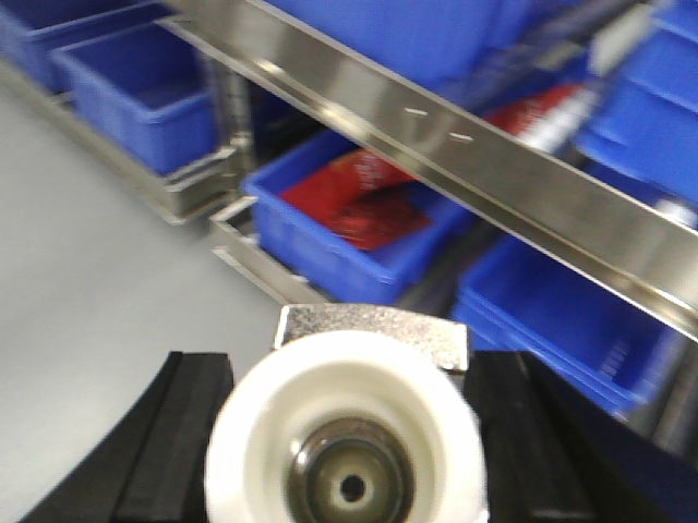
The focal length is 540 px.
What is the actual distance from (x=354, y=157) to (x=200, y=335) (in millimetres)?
502

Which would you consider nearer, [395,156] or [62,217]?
[395,156]

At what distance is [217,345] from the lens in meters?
1.192

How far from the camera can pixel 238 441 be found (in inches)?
3.69

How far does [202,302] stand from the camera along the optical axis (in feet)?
3.905

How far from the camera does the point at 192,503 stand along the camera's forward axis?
82 millimetres

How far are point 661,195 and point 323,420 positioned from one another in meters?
0.519

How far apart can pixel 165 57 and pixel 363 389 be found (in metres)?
1.631

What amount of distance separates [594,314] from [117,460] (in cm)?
114.1

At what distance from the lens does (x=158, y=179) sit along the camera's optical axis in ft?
4.144

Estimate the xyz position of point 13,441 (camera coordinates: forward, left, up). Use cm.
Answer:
(111.3, 68.6, -40.7)

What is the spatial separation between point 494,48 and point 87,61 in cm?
104.0

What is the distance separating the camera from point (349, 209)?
1109 mm

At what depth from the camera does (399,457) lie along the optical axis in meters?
0.109

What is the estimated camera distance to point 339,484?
108 mm

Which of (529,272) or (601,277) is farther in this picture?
(529,272)

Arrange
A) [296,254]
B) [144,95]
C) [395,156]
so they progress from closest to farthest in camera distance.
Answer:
[395,156]
[296,254]
[144,95]

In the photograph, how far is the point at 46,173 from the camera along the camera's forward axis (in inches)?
56.84

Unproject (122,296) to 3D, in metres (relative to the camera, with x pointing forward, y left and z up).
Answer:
(1.155, 0.480, -0.114)

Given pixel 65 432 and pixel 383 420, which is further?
pixel 65 432

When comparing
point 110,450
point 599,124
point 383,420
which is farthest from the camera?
point 599,124

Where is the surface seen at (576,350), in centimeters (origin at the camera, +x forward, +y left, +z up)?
(104.7, -44.0, -20.6)

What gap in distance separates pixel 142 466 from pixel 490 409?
59 millimetres
